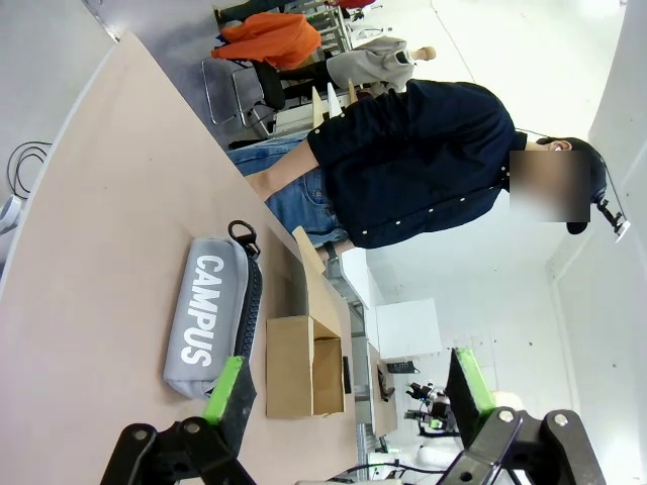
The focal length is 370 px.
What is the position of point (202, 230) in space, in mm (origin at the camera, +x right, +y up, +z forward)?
(-178, 25, 519)

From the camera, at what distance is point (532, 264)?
3.319 metres

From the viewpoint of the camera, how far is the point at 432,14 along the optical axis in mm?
2466

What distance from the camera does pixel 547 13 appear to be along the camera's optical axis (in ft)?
6.761

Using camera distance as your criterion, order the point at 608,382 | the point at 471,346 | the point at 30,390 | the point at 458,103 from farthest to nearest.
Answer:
the point at 471,346 > the point at 608,382 > the point at 458,103 > the point at 30,390

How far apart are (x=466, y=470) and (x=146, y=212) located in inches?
16.74

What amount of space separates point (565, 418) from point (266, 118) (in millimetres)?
2809

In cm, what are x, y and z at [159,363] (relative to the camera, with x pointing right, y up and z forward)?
(-18.9, -13.3, 37.8)

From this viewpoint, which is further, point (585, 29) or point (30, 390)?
point (585, 29)

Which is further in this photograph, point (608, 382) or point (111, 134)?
point (608, 382)

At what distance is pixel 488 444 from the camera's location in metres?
0.077

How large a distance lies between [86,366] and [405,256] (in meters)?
3.149

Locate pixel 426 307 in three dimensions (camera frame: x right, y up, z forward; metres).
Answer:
(0.744, -0.435, 2.573)

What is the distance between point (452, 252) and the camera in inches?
124.99

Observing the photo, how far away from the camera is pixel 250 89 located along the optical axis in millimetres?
2679

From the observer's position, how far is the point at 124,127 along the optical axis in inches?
14.83

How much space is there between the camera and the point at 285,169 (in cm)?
84.0

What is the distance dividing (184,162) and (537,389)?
11.919ft

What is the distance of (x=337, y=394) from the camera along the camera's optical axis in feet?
2.633

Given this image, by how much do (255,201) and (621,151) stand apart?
2.626 meters

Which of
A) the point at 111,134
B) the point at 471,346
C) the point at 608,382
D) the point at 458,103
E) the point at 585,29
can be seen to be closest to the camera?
the point at 111,134

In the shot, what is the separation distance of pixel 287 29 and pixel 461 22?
1532 mm

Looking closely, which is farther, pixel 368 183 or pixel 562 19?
pixel 562 19
